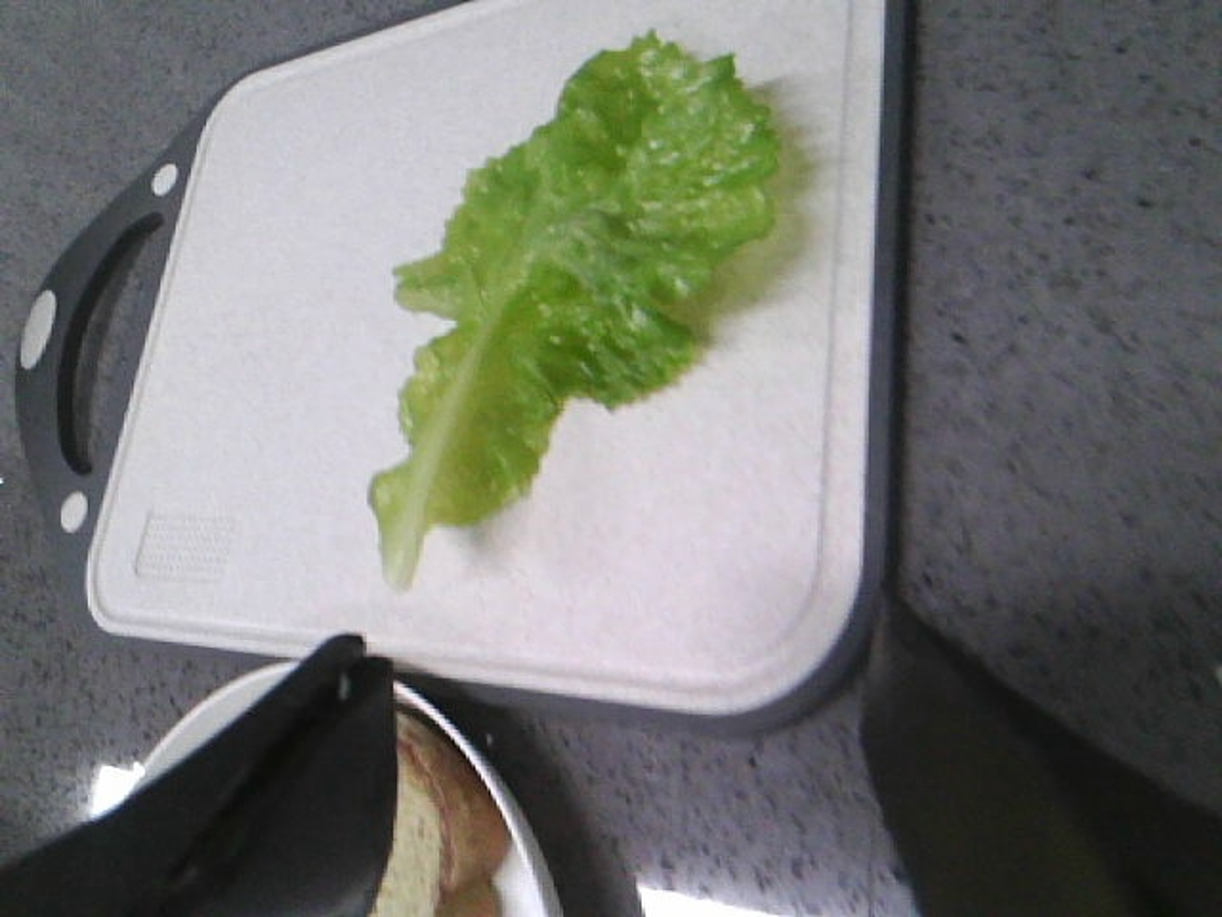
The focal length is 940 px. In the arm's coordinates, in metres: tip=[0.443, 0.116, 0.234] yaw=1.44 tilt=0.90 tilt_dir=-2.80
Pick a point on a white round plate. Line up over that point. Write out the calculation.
White round plate: pixel (524, 879)
Going straight down, the gripper lands at: (891, 762)
Error right in the picture ≈ -0.090 m
Error up in the picture ≈ -0.022 m
Picture right, in the arm's axes = (cos(yaw), sin(yaw)) = (cos(1.44), sin(1.44)) = (0.130, 0.991)
Picture up, in the arm's axes = (-sin(yaw), cos(yaw)) = (-0.991, 0.130)
Move = error right · picture right + error up · picture up = -0.090 · (0.130, 0.991) + (-0.022) · (-0.991, 0.130) = (0.010, -0.092) m
Target = tip + move = (0.443, 0.116) + (0.010, -0.092) = (0.453, 0.024) m
Length of the move = √(0.010² + (-0.092)²) = 0.093 m
Already lined up (within 0.02 m)? 0.093 ≥ 0.02, so no
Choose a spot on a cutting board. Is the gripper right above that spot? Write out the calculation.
Cutting board: pixel (684, 562)
Going straight down, the gripper lands at: (891, 762)
Error right in the picture ≈ -0.044 m
Error up in the picture ≈ 0.050 m
Picture right, in the arm's axes = (cos(yaw), sin(yaw)) = (cos(1.44), sin(1.44)) = (0.130, 0.991)
Picture up, in the arm's axes = (-sin(yaw), cos(yaw)) = (-0.991, 0.130)
Move = error right · picture right + error up · picture up = -0.044 · (0.130, 0.991) + 0.050 · (-0.991, 0.130) = (-0.055, -0.037) m
Target = tip + move = (0.443, 0.116) + (-0.055, -0.037) = (0.388, 0.079) m
Length of the move = √((-0.055)² + (-0.037)²) = 0.066 m
Lined up (within 0.02 m)? 0.066 ≥ 0.02, so no
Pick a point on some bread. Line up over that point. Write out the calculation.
Bread: pixel (451, 835)
Going straight down, the gripper lands at: (891, 762)
Error right in the picture ≈ -0.102 m
Error up in the picture ≈ -0.012 m
Picture right, in the arm's axes = (cos(yaw), sin(yaw)) = (cos(1.44), sin(1.44)) = (0.130, 0.991)
Picture up, in the arm's axes = (-sin(yaw), cos(yaw)) = (-0.991, 0.130)
Move = error right · picture right + error up · picture up = -0.102 · (0.130, 0.991) + (-0.012) · (-0.991, 0.130) = (-0.001, -0.103) m
Target = tip + move = (0.443, 0.116) + (-0.001, -0.103) = (0.442, 0.013) m
Length of the move = √((-0.001)² + (-0.103)²) = 0.103 m
Already lined up (within 0.02 m)? 0.103 ≥ 0.02, so no
